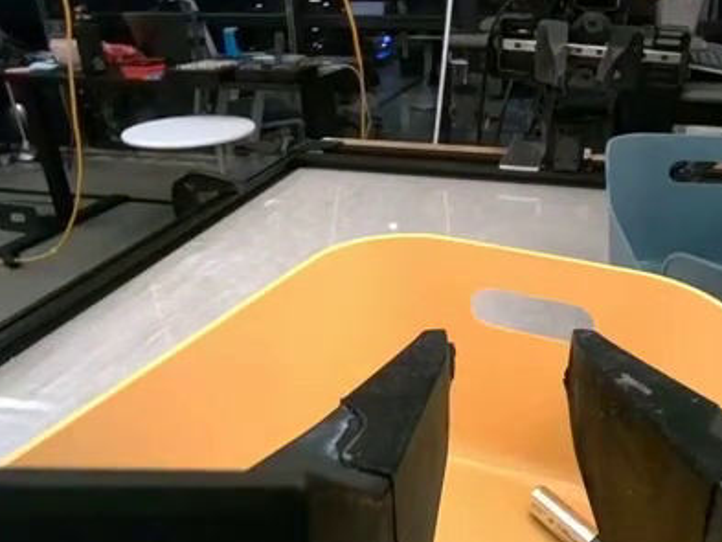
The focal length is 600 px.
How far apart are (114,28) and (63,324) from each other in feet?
8.193

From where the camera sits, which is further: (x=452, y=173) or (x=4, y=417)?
(x=452, y=173)

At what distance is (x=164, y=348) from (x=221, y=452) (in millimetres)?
234

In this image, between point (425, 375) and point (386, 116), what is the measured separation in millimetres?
3606

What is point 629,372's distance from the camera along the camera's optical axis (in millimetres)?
81

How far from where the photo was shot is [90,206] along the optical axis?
3.479m

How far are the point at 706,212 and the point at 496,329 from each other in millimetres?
311

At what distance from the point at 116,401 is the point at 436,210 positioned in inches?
20.53

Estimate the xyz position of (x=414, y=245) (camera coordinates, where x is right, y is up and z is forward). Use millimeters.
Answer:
(27, 13, 294)

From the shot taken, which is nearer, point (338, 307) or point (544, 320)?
point (338, 307)

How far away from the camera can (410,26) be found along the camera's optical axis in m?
3.427

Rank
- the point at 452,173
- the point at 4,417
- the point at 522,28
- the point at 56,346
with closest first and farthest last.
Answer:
the point at 4,417, the point at 56,346, the point at 522,28, the point at 452,173

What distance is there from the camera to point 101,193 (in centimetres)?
378.0

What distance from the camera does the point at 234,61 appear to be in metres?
2.397

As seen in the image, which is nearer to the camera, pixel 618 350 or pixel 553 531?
pixel 618 350

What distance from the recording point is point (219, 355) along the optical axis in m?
0.242

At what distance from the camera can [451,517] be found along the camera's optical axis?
0.980 feet

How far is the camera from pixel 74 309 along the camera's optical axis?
0.520m

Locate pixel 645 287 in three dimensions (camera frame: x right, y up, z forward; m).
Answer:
(0.124, -0.007, 0.244)

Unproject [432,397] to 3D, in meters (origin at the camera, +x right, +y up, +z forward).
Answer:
(0.010, -0.017, 0.079)

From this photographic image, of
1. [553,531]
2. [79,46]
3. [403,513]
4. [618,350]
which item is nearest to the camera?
[403,513]

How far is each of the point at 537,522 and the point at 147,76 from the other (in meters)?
2.450

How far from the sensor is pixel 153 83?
2.387 metres
